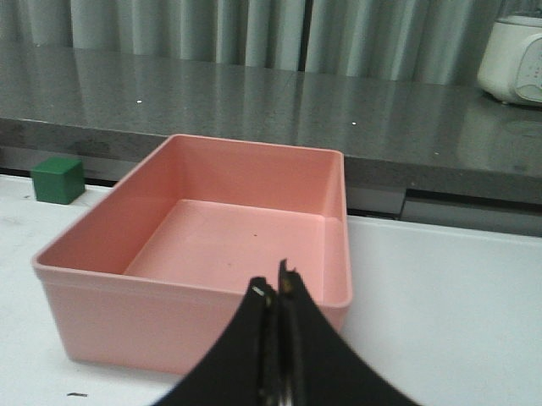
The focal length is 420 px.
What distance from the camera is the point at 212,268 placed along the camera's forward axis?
47.6 centimetres

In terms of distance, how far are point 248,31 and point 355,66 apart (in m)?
0.304

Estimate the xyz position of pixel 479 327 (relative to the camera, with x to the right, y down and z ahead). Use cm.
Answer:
(21.4, 13.6, 42.6)

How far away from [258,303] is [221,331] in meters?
0.235

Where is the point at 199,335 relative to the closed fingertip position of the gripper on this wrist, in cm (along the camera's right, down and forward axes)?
(-5.6, 7.7, 20.3)

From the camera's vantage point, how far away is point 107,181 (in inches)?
25.76

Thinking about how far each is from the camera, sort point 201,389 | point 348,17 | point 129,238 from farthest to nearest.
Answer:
point 348,17 > point 129,238 > point 201,389

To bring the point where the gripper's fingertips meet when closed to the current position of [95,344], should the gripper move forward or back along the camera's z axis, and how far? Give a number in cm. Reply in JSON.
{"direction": "forward", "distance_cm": 22.5}

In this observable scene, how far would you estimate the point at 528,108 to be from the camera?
35.86 inches

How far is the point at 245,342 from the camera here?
0.263 ft

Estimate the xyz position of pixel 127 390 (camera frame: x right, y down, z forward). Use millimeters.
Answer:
(-113, 158, 336)

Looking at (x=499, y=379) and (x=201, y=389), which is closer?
(x=201, y=389)

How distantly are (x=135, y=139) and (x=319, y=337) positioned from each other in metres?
0.571

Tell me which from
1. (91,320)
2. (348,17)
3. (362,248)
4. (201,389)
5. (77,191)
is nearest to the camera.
(201,389)

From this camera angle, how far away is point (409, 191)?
1.987ft

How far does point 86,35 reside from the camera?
3.916ft

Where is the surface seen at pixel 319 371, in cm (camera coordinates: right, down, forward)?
(0.9, 3.0, 7.0)

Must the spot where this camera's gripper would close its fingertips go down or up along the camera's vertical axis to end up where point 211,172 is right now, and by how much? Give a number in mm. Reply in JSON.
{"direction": "up", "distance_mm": 61}

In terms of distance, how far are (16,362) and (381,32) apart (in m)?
1.072

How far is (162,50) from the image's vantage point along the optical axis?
47.92 inches

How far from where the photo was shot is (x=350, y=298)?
0.964 feet

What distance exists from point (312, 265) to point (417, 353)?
151 mm

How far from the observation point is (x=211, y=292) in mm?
297

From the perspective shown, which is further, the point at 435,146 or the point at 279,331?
the point at 435,146

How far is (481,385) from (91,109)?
0.651 metres

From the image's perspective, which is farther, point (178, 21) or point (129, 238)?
point (178, 21)

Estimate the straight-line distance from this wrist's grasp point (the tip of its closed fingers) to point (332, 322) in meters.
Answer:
0.194
